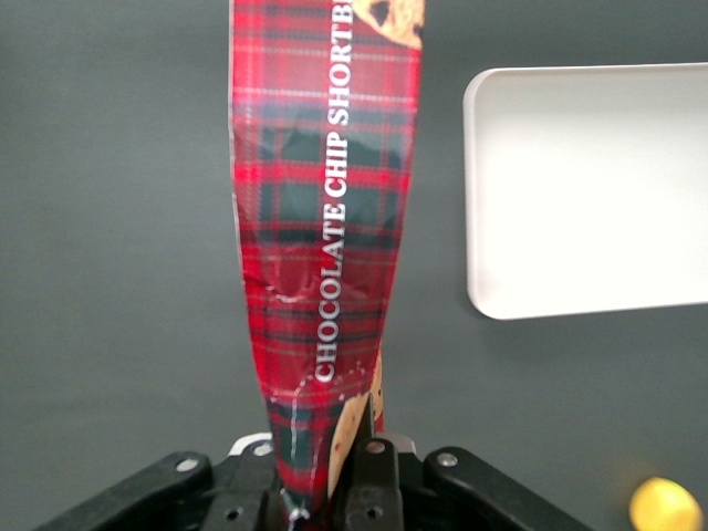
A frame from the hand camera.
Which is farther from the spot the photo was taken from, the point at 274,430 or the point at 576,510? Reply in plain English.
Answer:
The point at 576,510 is further.
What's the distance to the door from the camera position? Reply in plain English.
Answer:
I don't see the door anywhere in the frame.
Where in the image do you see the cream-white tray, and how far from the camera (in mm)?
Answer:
596,189, 439 millimeters
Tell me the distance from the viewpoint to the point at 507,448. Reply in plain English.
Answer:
It's 473 millimeters away.
